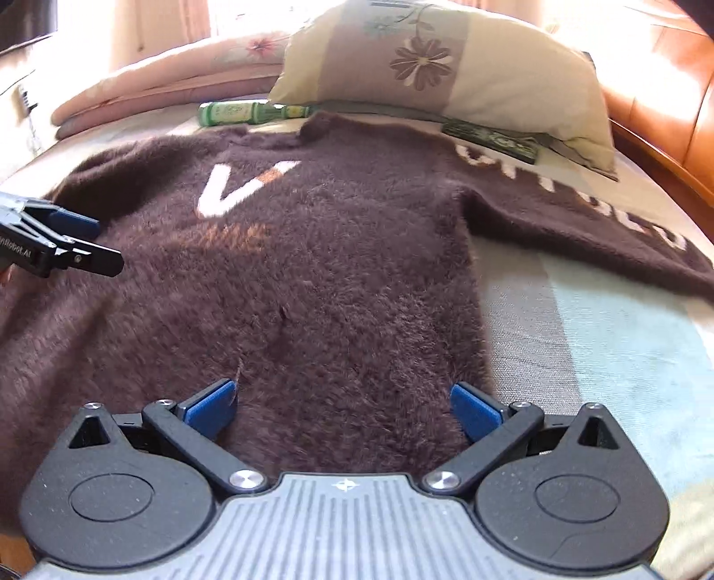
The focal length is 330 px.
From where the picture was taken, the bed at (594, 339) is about 19.9 centimetres away.
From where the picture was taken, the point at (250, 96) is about 76.6 centimetres away.
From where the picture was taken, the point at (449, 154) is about 37.8 centimetres away.
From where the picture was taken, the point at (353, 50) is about 50.3 centimetres away.
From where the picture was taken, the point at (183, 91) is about 75.3 centimetres away.
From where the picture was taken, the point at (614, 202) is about 37.7 centimetres away.
